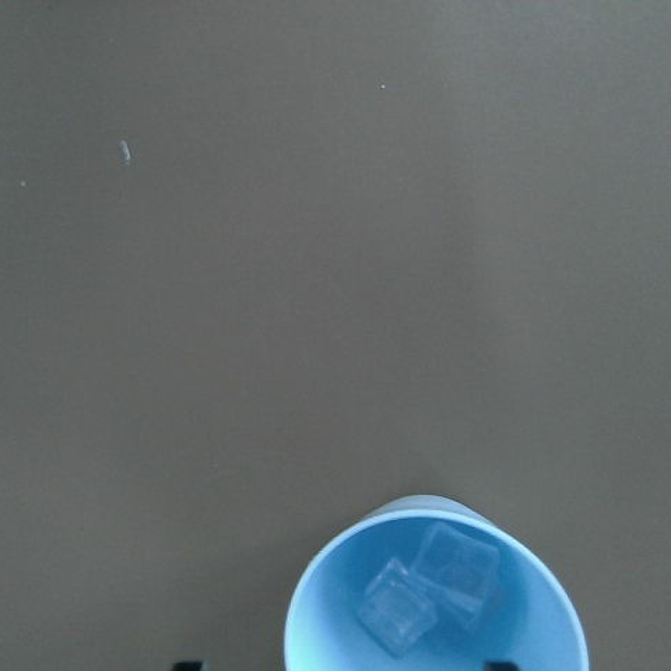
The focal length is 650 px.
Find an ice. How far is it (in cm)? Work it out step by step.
Pixel: (399, 611)
Endpoints: (372, 582), (420, 636)
Span in pixels = sqrt((420 - 372)^2 + (636 - 582)^2) = 72 px
Real span ≈ 2.5 cm
Distance = focal length * real span / span in pixels = 650 * 2.5 / 72 = 22.6 cm
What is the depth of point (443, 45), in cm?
26.1
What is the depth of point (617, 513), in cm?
23.6
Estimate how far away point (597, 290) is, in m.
0.243
